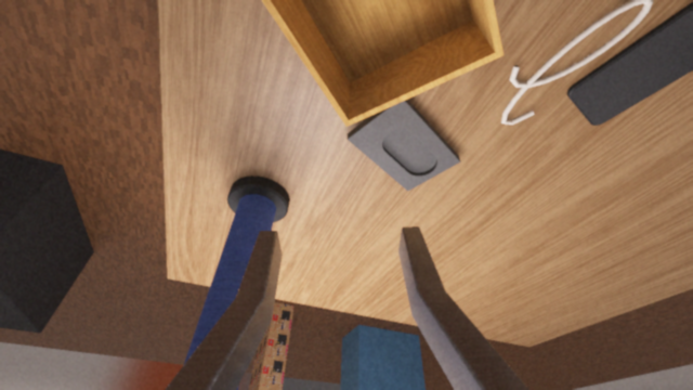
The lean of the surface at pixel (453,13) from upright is 90 deg.
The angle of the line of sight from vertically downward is 48 deg.
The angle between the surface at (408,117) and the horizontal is 0 deg.
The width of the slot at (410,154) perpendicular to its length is 4.1 cm.
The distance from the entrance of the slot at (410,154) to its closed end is 0.7 cm.
